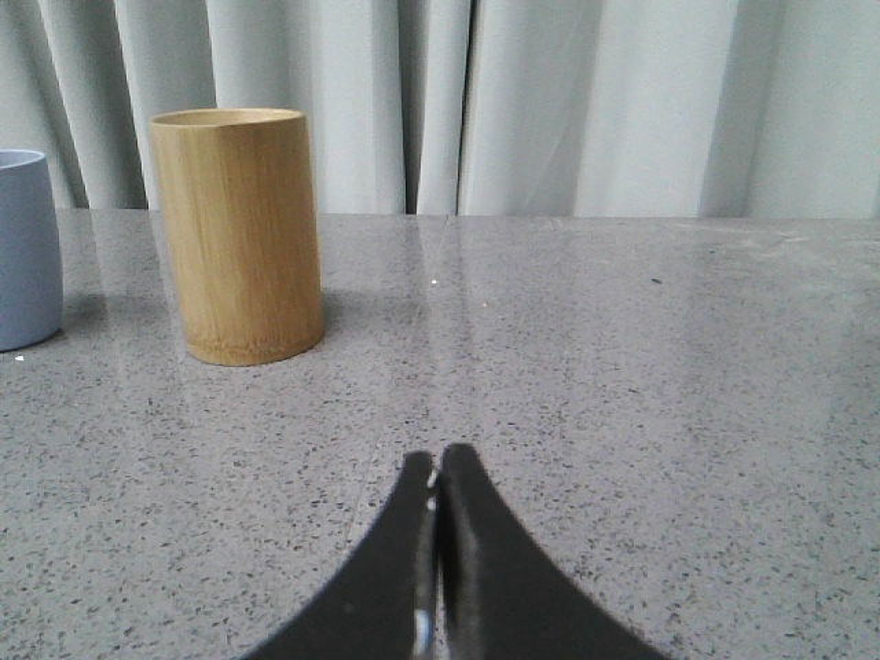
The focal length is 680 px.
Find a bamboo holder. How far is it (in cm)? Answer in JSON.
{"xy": [234, 168], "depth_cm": 32.8}
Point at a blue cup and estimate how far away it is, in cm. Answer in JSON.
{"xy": [32, 296], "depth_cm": 38.8}
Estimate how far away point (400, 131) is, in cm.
67.5
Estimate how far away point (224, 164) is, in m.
0.327
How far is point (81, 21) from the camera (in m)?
0.663
